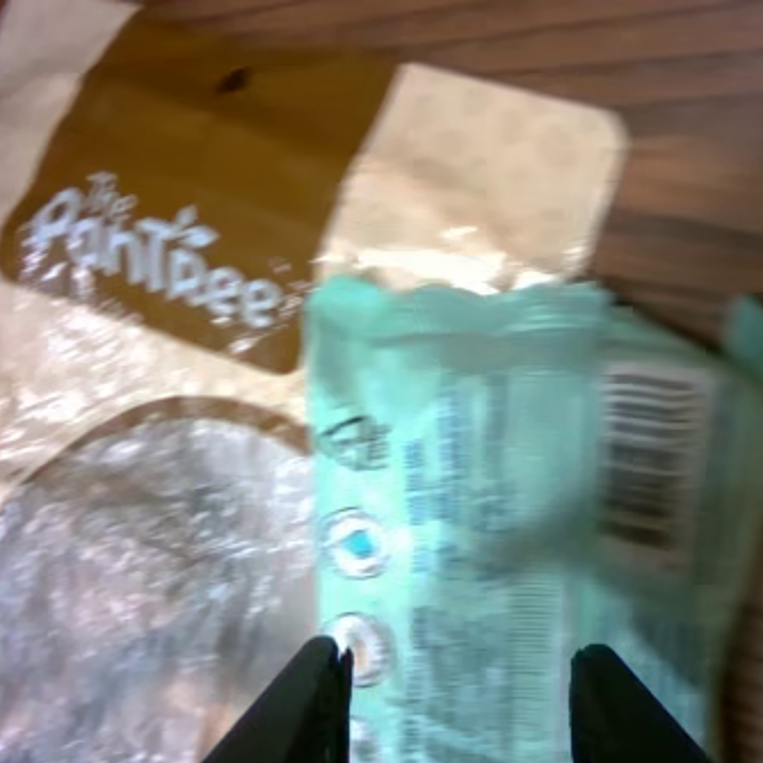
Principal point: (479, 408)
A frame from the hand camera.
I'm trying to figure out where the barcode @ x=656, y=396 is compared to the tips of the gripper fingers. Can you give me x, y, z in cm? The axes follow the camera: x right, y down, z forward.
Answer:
(2.6, -3.6, 1.1)
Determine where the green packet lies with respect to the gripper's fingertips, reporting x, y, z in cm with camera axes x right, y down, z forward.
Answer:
(1.0, -2.9, 1.5)
